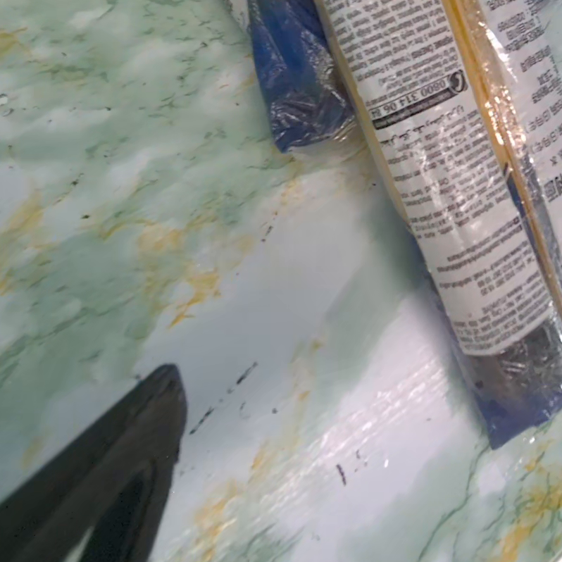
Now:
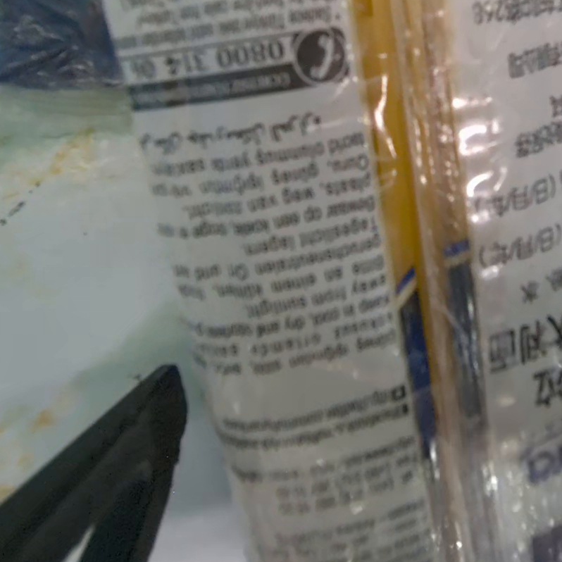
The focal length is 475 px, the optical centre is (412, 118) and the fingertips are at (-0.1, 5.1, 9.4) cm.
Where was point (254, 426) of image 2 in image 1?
[463, 253]
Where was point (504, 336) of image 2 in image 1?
[549, 183]
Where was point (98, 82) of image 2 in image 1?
[322, 137]
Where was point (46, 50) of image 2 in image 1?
[294, 128]
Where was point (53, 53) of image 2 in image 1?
[298, 129]
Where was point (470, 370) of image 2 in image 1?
[540, 202]
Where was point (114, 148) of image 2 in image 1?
[310, 182]
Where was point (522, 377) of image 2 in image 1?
[561, 201]
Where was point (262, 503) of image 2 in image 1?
[473, 293]
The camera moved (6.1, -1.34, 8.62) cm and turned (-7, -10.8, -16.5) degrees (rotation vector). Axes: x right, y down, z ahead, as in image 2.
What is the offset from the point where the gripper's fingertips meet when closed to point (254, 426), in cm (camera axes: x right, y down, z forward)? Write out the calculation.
Same point in image 1: (463, 253)
Lens distortion: small
Without the rotation = (463, 253) rotated by (7, 10.8, 16.5) degrees = (519, 218)
Shift in x = 519 - 254 = 265 px
Pixels from centre = 519 - 412 = 107 px
Depth = (focal length * move right - pixels from centre * move ahead) / shift = (475 * 6.1 - 107 * 8.62) / 265 = (2897.5 - 922.34) / 265 = 1975.16 / 265 = 7.5 cm
Right of the camera: about -2.5 cm
Down from the camera: about 4.6 cm
Offset = (right, down, depth) - fingertips = (-2.5, 4.6, 7.5) - (-0.1, 5.1, 9.4) = (-2.4, -0.5, -1.9) cm
Would the fingertips close on that exact spot? maybe
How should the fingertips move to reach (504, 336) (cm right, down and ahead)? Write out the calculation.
Same point in image 1: (549, 183)
Lens distortion: small
Without the rotation = (549, 183) rotated by (7, 10.8, 16.5) degrees = (631, 179)
Shift in y = 179 - 336 = -157 px
Pixels from centre = 179 - 118 = 61 px
Depth = (focal length * move down - pixels from centre * move ahead) / shift = (475 * (-1.34) - 61 * 8.62) / (-157) = (-636.5 - 525.82) / (-157) = -1162.32 / (-157) = 7.4 cm
Right of the camera: about 1.4 cm
Down from the camera: about 3.2 cm
Offset = (right, down, depth) - fingertips = (1.4, 3.2, 7.4) - (-0.1, 5.1, 9.4) = (1.5, -1.9, -2.0) cm
Would the fingertips close on that exact spot? no
